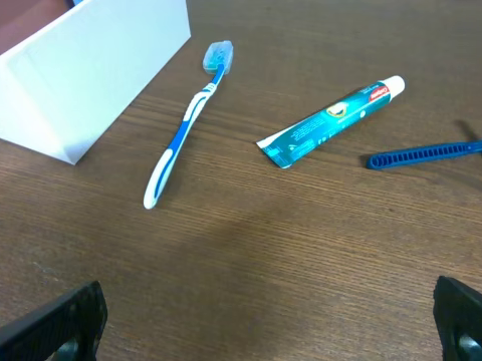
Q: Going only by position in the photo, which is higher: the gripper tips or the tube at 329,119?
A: In the photo, the tube at 329,119 appears higher than the gripper tips.
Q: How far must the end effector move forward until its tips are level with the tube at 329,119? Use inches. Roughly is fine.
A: Around 7in forward.
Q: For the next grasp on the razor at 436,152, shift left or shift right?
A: Right, that's it.
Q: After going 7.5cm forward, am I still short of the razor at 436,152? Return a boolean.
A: True
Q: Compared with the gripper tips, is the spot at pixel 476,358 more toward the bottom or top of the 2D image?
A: The spot at pixel 476,358 is closer to the bottom edge than the gripper tips.
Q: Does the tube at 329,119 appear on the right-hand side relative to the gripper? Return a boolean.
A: True
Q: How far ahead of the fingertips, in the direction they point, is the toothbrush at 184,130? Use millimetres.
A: Approx. 178mm.
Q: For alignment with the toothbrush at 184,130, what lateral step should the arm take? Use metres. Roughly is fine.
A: Best guess: 0.06m to the left.
